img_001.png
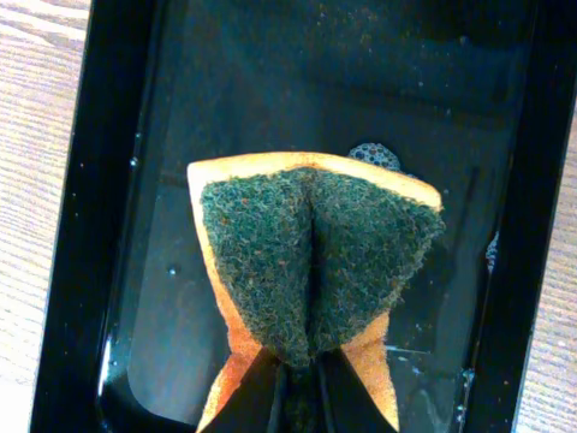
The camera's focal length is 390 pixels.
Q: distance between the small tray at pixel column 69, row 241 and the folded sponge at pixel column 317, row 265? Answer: 13.0 centimetres.
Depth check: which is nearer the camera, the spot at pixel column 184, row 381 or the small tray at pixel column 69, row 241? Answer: The small tray at pixel column 69, row 241.
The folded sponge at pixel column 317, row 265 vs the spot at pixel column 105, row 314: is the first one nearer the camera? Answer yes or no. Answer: Yes.
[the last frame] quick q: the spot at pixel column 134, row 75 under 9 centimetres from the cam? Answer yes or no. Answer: No.
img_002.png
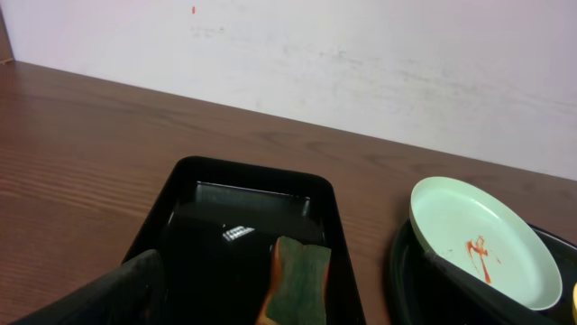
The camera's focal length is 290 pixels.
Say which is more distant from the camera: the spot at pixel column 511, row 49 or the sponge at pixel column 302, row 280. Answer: The spot at pixel column 511, row 49.
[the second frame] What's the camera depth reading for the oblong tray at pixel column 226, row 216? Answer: 33.2 centimetres.
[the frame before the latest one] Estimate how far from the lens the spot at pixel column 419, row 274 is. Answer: 17.1 centimetres.
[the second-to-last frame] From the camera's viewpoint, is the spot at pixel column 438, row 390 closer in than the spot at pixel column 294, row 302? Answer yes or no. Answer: No.
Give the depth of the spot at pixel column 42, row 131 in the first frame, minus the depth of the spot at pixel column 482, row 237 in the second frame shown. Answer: -15.5 centimetres.
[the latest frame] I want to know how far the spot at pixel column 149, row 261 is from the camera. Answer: 8.6 centimetres.
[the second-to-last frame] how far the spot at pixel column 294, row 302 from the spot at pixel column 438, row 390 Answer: 12.7 centimetres.
